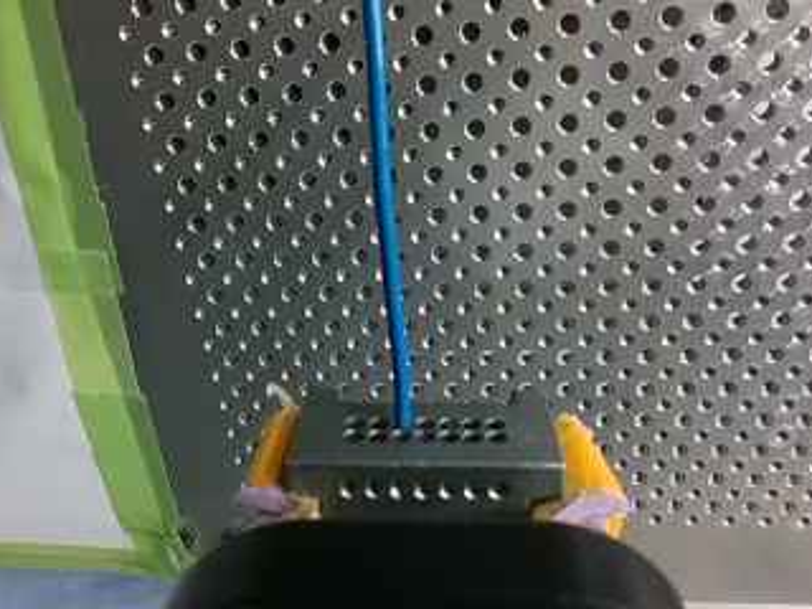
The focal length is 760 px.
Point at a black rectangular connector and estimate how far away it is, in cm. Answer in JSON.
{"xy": [422, 458], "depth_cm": 11.3}
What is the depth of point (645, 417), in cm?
40.7
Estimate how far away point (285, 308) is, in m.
0.396
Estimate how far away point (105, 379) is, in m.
0.435
